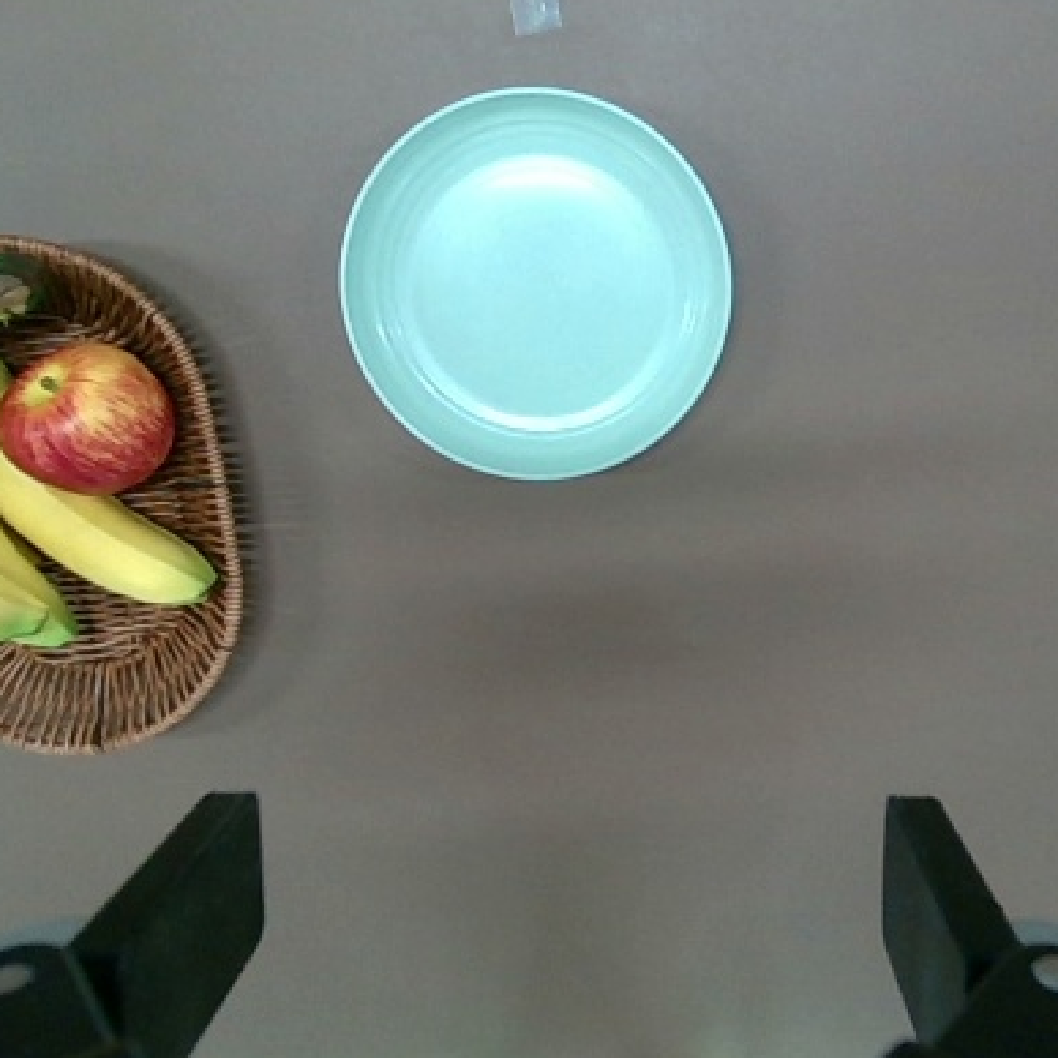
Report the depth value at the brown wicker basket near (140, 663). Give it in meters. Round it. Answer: 0.59
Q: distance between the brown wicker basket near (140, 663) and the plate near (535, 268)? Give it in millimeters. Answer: 314
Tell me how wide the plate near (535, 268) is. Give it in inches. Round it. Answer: 8
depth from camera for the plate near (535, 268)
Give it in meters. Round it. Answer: 0.55
